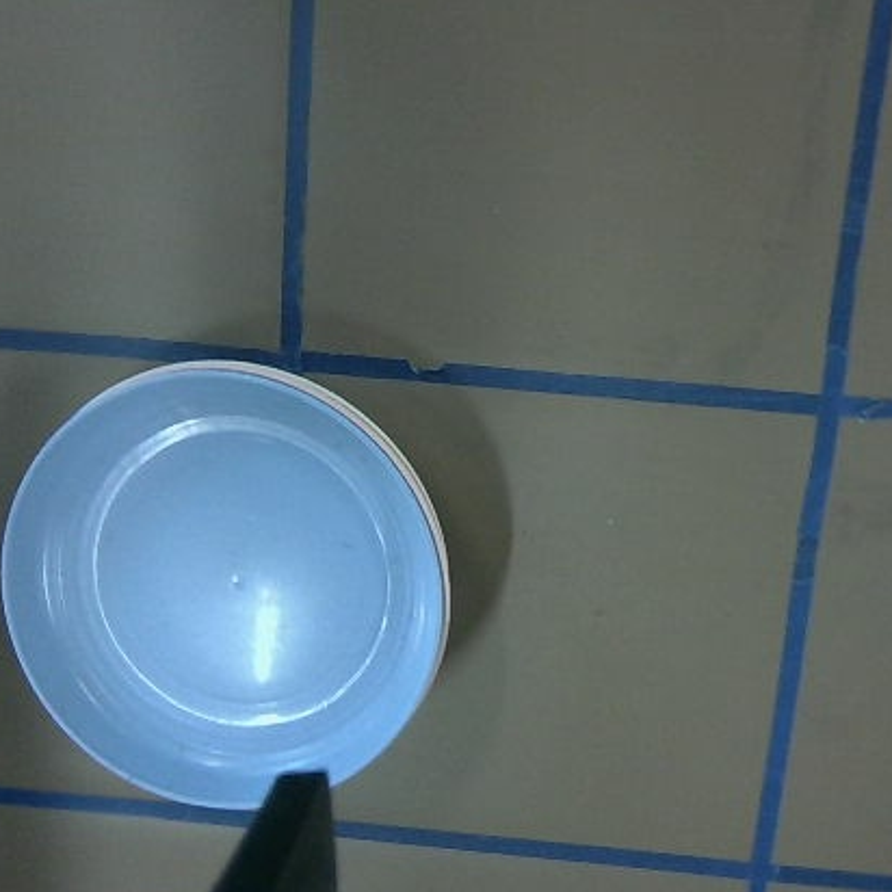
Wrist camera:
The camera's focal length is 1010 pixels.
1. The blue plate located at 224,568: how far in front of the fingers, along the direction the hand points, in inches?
12.6 inches.
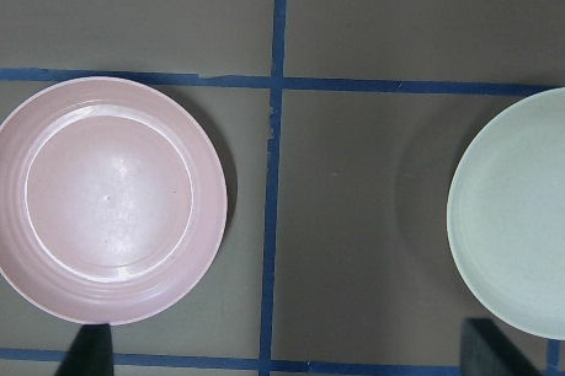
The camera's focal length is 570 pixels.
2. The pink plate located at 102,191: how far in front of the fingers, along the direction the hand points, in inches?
12.6 inches.
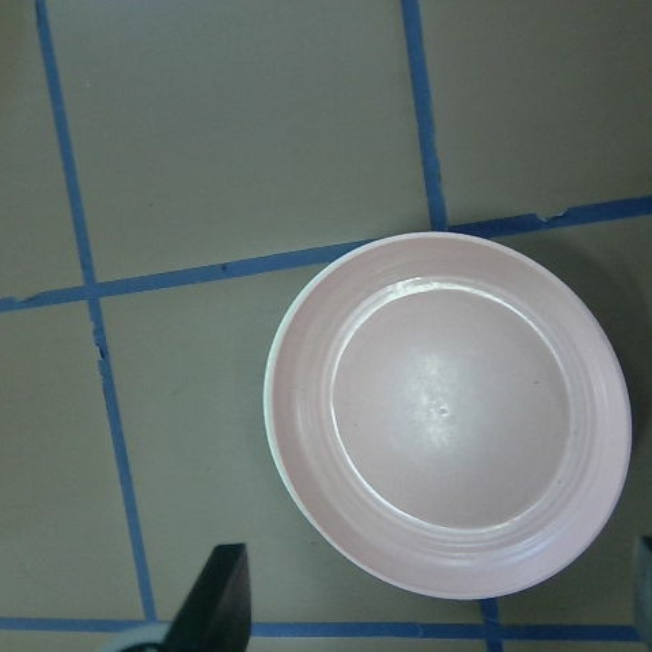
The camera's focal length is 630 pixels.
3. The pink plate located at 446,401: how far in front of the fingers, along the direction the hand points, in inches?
8.3 inches.
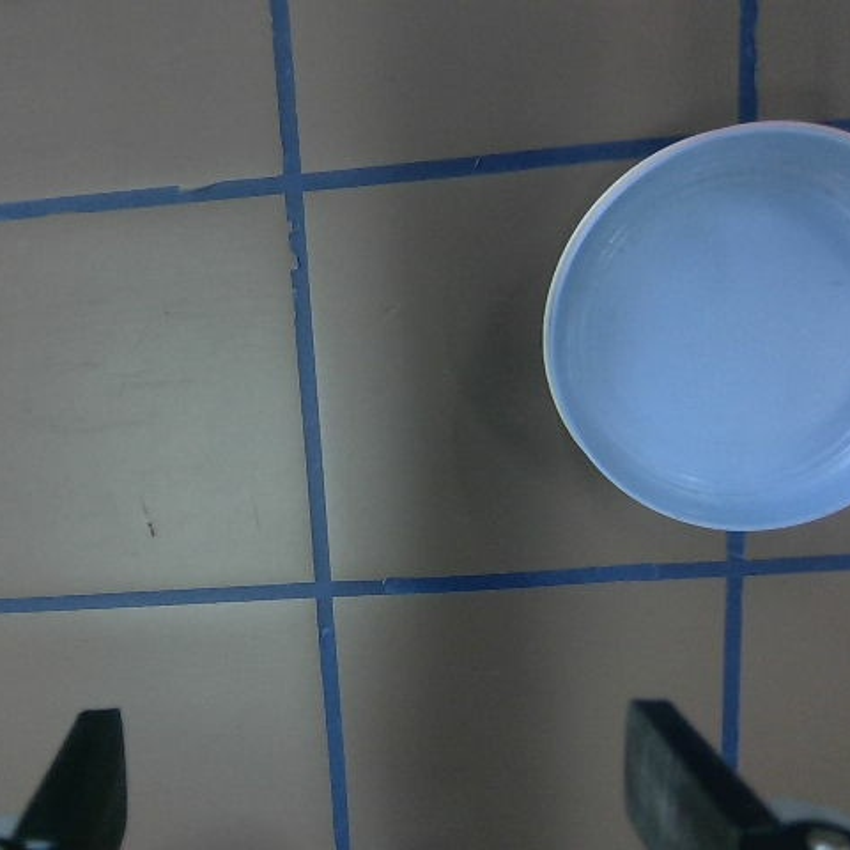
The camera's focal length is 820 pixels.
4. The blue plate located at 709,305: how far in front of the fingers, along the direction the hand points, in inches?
11.8 inches.
